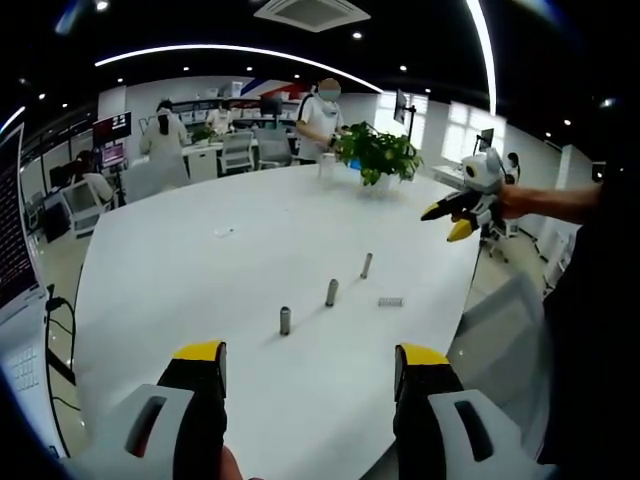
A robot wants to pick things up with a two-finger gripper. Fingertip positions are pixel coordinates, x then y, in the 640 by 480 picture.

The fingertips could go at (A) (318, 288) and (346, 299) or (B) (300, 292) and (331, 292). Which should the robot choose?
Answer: A

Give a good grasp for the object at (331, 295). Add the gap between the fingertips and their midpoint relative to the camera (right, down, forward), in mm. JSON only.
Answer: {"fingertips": [[316, 295], [346, 293]], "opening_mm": 53, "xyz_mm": [30, 77, 357]}

